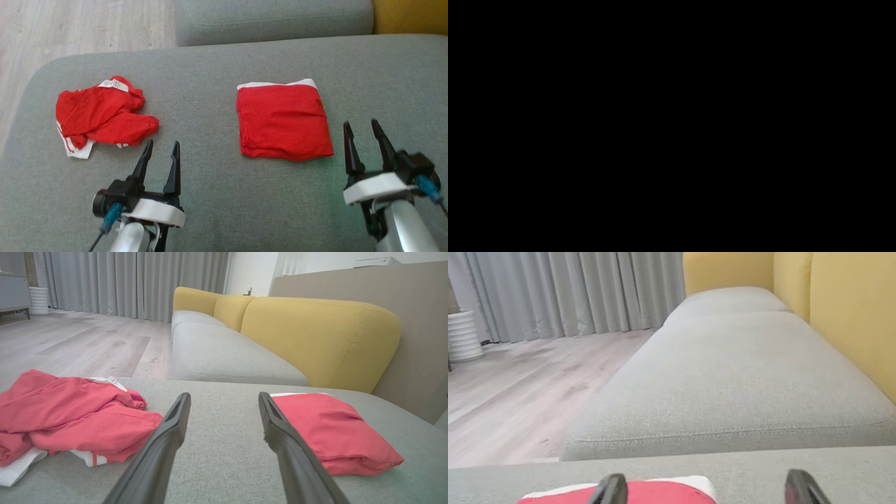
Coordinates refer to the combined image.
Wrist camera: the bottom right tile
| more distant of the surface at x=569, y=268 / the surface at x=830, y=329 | the surface at x=569, y=268 |
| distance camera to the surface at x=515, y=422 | 178.1 cm |
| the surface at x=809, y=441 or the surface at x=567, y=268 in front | the surface at x=809, y=441 |
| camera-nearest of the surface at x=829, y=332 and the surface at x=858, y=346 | the surface at x=858, y=346 |
